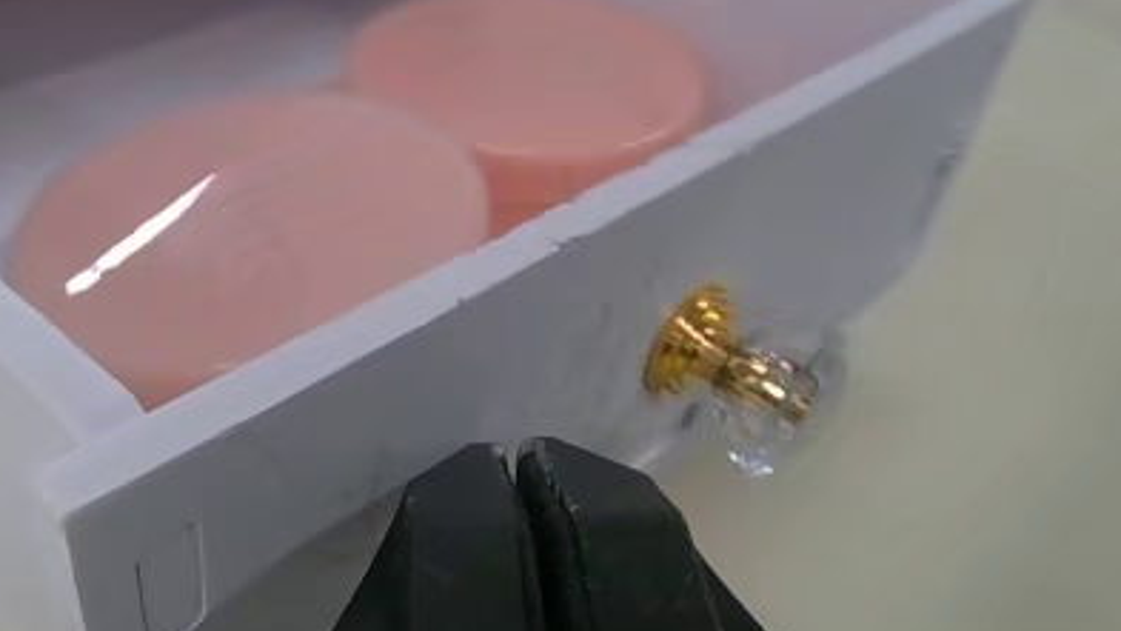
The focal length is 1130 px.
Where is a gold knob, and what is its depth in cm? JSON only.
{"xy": [697, 349], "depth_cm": 11.7}
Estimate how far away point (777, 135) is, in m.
0.114
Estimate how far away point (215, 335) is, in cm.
11.3
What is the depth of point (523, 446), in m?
0.099
